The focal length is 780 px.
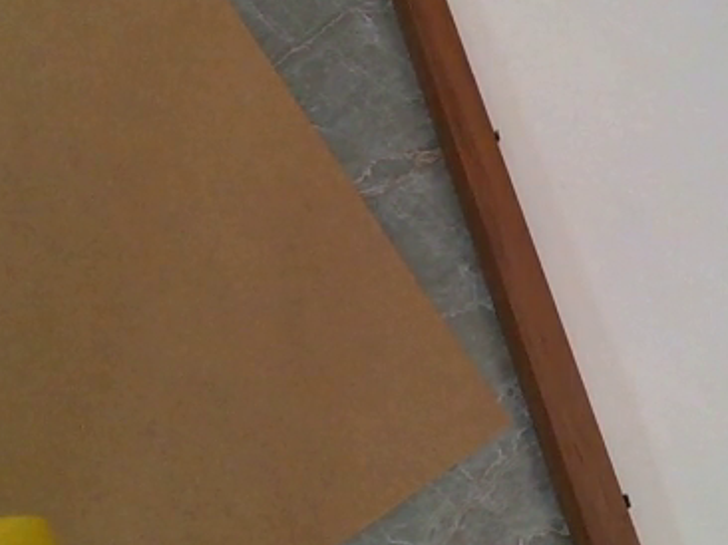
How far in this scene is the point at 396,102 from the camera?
285mm

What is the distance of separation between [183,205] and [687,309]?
7.02 inches

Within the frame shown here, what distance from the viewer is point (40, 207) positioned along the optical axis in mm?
255

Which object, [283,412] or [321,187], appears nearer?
[283,412]

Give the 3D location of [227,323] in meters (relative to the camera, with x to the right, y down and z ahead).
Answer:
(-0.043, 0.016, 0.251)

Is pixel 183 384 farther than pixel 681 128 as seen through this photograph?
No

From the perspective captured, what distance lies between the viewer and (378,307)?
0.259 m

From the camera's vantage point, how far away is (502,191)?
10.38 inches

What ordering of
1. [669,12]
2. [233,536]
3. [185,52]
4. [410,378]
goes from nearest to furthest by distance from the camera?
[233,536]
[410,378]
[185,52]
[669,12]

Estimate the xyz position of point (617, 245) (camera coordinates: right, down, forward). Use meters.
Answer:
(0.092, -0.010, 0.277)

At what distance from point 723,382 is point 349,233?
141 millimetres

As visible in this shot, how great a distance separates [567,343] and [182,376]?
0.402 feet

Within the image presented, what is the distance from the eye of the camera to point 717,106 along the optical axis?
30.2 cm

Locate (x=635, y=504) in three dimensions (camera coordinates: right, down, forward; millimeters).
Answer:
(88, 75, 249)

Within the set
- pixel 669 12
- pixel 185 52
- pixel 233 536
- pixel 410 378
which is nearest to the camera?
pixel 233 536

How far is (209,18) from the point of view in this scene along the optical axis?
0.933 feet

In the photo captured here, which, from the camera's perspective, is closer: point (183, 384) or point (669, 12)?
point (183, 384)

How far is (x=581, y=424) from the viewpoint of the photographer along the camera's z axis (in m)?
0.243

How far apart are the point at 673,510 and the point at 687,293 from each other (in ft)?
0.250

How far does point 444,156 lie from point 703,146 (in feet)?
0.342

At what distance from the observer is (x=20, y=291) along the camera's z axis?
0.808ft

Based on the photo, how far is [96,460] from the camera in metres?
0.234

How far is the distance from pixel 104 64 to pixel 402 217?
0.377 feet
